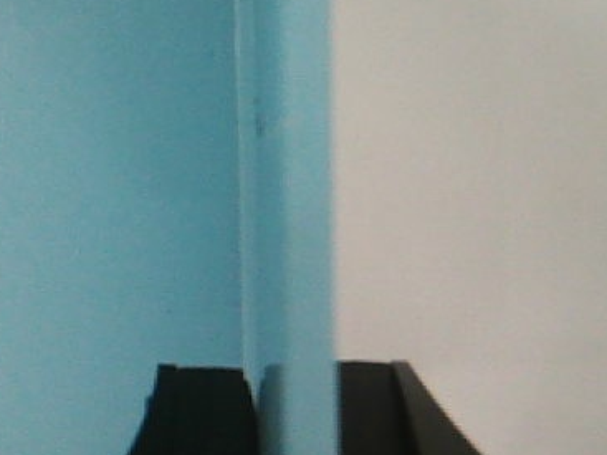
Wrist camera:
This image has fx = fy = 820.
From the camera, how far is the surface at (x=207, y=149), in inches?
Approximately 7.3 in.
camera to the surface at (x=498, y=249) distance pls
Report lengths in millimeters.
Looks like 319 mm.
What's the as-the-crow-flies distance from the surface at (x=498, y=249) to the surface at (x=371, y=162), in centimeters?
It comes to 6.0 cm.
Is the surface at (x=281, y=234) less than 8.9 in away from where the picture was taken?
Yes.
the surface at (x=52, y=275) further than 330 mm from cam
No.
